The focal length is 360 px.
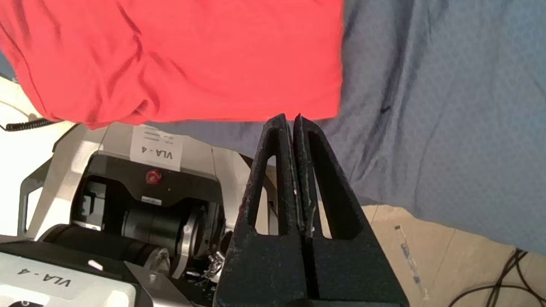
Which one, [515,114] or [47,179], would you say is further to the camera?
[47,179]

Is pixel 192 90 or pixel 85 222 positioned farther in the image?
pixel 85 222

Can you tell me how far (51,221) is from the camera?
29.61 inches

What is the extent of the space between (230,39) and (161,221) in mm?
589

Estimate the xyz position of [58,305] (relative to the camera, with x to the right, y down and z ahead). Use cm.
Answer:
(-22.4, 15.9, 36.6)

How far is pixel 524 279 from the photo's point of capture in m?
1.018

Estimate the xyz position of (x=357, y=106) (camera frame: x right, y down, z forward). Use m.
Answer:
(0.072, -0.041, 0.304)

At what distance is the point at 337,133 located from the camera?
0.314 m

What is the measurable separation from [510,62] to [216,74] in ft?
0.772

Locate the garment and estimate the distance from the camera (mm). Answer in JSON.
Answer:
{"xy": [169, 32], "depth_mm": 276}

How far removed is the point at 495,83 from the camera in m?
0.293

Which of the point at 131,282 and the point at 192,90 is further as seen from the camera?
the point at 131,282

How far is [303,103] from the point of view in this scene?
0.939ft

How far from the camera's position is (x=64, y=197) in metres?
0.743

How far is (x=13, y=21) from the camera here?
274 millimetres

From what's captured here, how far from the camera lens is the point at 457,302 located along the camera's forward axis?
1.047 metres

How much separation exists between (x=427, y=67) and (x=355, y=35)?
0.209 ft

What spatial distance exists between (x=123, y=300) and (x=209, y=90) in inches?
11.16
